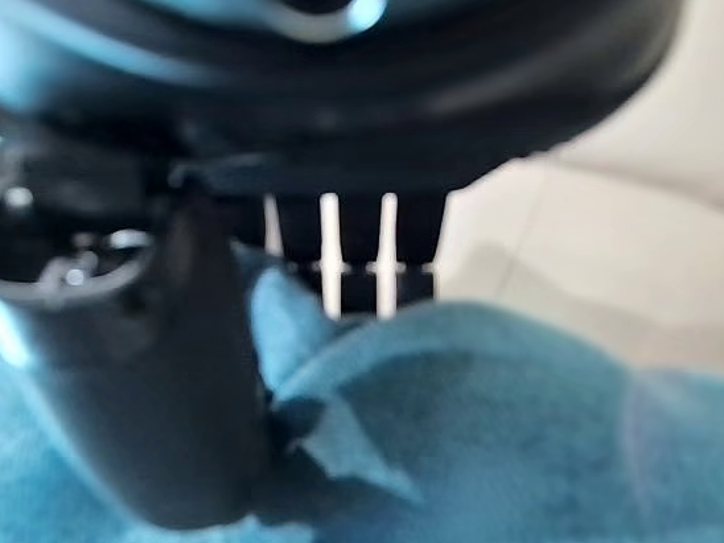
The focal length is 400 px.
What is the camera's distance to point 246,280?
0.383 ft

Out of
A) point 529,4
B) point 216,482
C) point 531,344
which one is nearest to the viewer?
point 529,4

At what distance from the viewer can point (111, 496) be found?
0.070m

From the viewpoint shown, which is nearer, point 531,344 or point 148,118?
point 148,118

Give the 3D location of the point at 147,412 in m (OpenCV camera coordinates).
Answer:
(-0.033, 0.022, 0.061)

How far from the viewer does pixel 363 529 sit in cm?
8.2

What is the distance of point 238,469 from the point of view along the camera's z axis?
3.05 inches

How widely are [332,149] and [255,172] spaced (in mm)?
15

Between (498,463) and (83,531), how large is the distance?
90mm

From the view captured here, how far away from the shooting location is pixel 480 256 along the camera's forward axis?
288 mm

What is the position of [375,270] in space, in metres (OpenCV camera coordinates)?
(0.004, 0.000, 0.130)

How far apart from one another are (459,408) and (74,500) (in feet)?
0.281

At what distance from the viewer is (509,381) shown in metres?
0.095

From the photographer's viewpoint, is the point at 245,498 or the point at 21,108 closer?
the point at 21,108

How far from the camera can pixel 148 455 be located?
0.212 feet

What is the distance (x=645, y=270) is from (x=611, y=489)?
20.7cm

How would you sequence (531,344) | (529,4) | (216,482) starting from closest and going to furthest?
(529,4) → (216,482) → (531,344)

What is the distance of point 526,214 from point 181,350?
273 millimetres

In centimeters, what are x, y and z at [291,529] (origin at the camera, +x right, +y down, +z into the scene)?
(-1.5, 5.4, 8.3)

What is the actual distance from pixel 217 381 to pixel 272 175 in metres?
0.036

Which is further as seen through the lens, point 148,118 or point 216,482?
point 216,482

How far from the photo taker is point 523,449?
8.8cm

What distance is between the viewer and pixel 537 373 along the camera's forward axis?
0.096m
